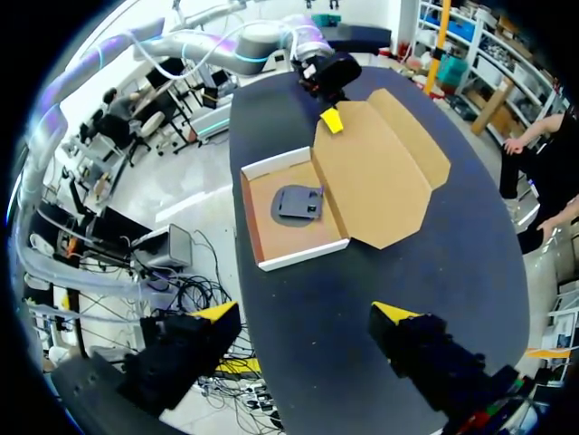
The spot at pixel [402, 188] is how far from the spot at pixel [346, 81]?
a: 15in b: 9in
b: 9in

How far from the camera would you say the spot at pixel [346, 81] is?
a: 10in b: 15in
a: 10in

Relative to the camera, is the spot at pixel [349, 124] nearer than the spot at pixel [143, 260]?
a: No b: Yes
b: Yes

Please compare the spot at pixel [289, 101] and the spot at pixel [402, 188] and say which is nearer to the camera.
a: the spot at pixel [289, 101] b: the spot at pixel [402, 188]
b: the spot at pixel [402, 188]

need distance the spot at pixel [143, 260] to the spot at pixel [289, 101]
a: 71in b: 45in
b: 45in

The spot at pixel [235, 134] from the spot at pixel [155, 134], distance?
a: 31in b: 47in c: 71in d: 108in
d: 108in

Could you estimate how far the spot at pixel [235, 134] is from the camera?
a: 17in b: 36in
a: 17in

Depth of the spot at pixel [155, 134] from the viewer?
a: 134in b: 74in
b: 74in

